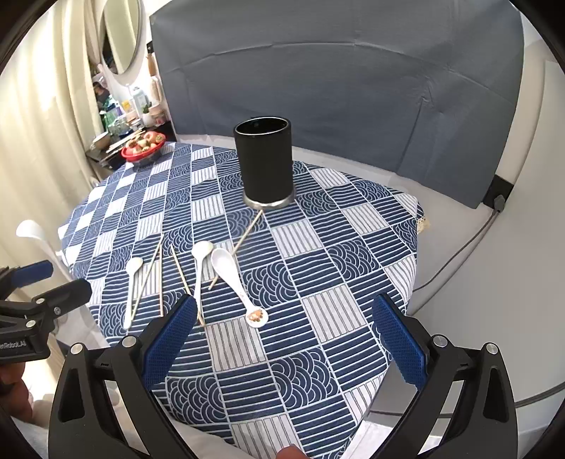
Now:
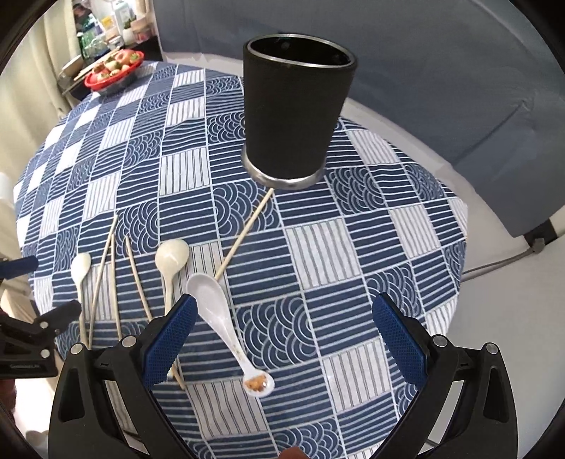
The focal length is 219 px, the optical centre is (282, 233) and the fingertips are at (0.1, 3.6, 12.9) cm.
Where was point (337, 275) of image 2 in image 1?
[306, 248]
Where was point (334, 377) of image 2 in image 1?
[313, 312]
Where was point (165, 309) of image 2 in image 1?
[195, 279]
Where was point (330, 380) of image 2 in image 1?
[310, 314]
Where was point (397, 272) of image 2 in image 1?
[351, 243]
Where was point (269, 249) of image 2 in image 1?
[261, 240]
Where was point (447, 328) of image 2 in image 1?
[409, 278]
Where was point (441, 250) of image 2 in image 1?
[390, 227]
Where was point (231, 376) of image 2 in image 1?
[238, 315]
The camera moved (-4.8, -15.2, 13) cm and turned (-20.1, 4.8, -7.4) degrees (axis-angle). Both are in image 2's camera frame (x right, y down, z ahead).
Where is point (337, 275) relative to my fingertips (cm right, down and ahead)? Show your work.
Same point in image 1: (306, 248)
Lens distortion: small
Corrected for the turn = (306, 248) rotated by (20.1, -4.8, 7.4) degrees = (291, 172)
Disparity in y = 172 - 275 = -103 px
Pixels from centre = 172 - 233 = -61 px
Depth = (focal length * move down - pixels from centre * move ahead) / disparity = (219 * (-15.2) - (-61) * 13) / (-103) = (-3328.8 - (-793)) / (-103) = -2535.8 / (-103) = 24.6 cm
Right of the camera: about 6.4 cm
Down from the camera: about 5.0 cm
Offset = (right, down, depth) - fingertips = (6.4, 5.0, 24.6) - (0.1, 3.6, 12.9) = (6.3, 1.4, 11.7) cm
Between the fingers? no
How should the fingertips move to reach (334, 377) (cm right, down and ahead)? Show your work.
Same point in image 1: (313, 312)
Lens distortion: too large to triangulate
Depth by eye: about 20.1 cm
Right of the camera: about 5.7 cm
Down from the camera: about 16.2 cm
Offset = (right, down, depth) - fingertips = (5.7, 16.2, 20.1) - (0.1, 3.6, 12.9) = (5.6, 12.6, 7.2) cm
Between the fingers? no
